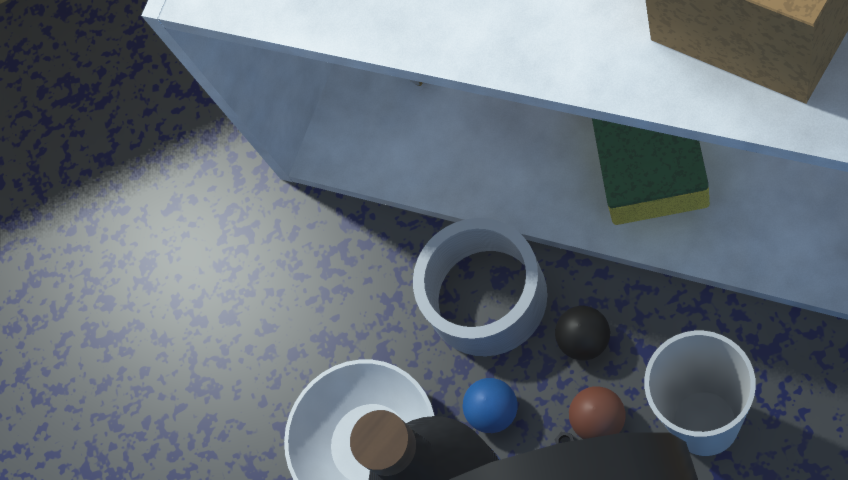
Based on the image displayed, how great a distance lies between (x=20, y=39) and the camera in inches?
45.34

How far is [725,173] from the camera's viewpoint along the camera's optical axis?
93.3cm

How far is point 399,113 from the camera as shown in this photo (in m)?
1.016

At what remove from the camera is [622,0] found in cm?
71.8

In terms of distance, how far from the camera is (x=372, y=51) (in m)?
0.746

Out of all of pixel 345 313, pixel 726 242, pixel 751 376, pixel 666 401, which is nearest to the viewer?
pixel 751 376

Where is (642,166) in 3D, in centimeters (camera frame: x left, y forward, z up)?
(-15.9, 90.7, 5.3)

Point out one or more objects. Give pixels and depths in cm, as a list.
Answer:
- cup (700, 389): 88.2 cm
- ball (596, 413): 86.3 cm

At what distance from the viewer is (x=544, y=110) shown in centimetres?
98.7

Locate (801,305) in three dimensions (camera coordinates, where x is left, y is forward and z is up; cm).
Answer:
(-26.9, 89.0, -4.7)

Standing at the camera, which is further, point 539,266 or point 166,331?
point 166,331

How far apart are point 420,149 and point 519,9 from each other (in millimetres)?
281

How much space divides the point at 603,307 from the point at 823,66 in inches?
12.32

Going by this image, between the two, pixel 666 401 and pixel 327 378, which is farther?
pixel 327 378

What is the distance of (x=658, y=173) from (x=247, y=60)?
0.310m

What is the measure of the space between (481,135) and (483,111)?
21 millimetres

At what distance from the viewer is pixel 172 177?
1.060m

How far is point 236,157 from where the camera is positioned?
3.451 feet
